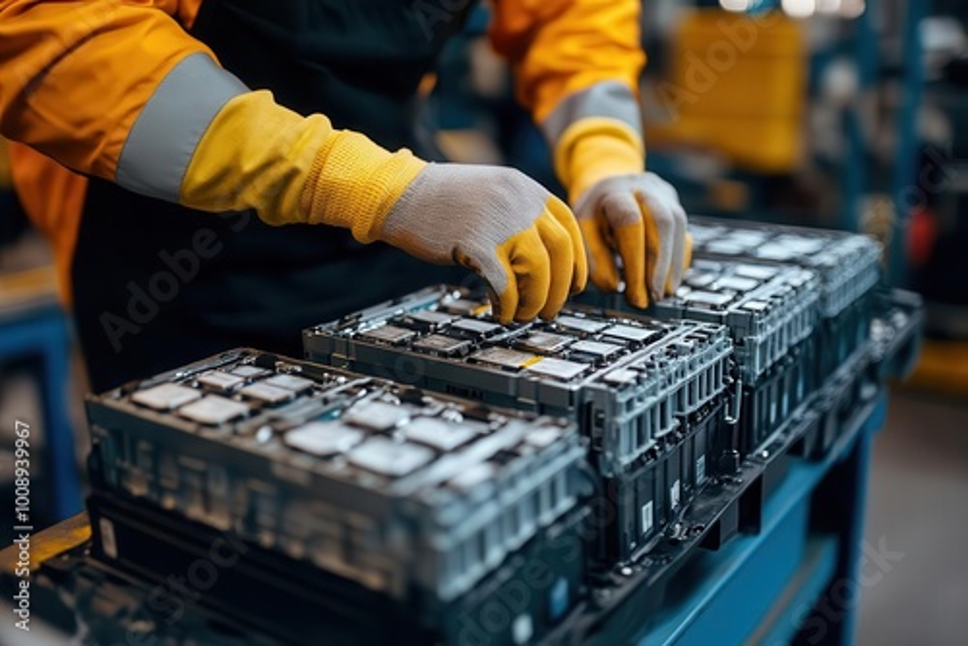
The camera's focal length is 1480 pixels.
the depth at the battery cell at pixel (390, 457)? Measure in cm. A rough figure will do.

87 centimetres or so.

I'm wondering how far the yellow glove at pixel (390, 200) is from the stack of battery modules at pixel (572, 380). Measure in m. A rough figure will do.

Roughly 0.20 metres.

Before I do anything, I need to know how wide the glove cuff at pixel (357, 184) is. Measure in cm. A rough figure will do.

About 9 centimetres across.

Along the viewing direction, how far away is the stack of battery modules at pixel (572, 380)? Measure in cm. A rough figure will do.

I'd say 98 centimetres.

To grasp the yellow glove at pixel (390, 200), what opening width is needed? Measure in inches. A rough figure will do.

About 4 inches, judging by the image.

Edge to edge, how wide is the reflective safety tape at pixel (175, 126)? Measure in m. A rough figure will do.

0.05 metres wide.

